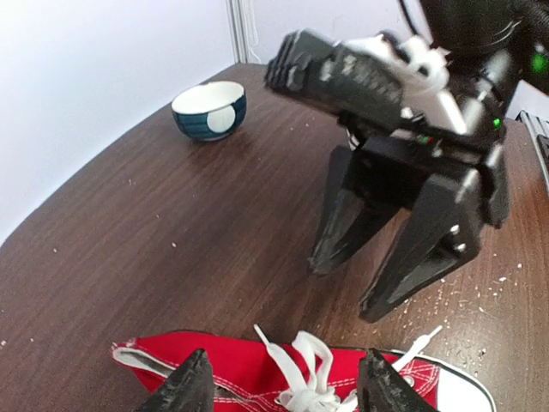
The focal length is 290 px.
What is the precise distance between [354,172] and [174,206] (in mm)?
236

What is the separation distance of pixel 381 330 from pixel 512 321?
0.132 meters

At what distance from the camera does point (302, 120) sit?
438mm

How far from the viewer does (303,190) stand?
32.7cm

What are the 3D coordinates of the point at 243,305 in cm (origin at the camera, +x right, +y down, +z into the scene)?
(-3.3, 7.8, 23.6)

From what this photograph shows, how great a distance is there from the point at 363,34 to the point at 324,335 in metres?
0.620

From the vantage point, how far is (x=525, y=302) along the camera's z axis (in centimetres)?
20.2

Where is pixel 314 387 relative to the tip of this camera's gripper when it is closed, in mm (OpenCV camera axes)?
(17, 46, 52)

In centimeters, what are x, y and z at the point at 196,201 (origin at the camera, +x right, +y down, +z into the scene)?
(-10.0, -1.6, 33.0)

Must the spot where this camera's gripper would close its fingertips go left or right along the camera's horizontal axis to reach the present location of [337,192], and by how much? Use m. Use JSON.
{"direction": "right", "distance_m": 0.031}

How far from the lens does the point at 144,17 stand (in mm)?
438

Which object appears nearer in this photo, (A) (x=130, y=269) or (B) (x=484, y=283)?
(B) (x=484, y=283)

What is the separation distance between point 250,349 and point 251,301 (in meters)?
0.065

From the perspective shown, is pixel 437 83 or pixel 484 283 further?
pixel 484 283

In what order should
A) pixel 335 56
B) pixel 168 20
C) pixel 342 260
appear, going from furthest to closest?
pixel 168 20
pixel 342 260
pixel 335 56

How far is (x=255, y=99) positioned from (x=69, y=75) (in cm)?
34.4

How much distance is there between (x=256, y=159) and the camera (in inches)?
14.76

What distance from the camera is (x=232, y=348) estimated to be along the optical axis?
175 millimetres

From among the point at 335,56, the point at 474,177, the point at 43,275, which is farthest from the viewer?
the point at 43,275

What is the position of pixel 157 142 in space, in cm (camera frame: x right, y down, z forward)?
(-20.4, -11.7, 43.3)

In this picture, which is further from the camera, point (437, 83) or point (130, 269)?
point (130, 269)

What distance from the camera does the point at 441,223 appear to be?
0.367 feet

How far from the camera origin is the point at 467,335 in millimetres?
195

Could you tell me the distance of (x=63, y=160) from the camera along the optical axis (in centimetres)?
39.9

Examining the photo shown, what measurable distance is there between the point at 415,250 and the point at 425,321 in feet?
0.431

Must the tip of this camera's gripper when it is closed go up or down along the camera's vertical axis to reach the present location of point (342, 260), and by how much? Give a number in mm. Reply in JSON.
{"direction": "up", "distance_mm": 23}

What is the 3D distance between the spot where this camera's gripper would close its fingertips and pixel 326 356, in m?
0.087
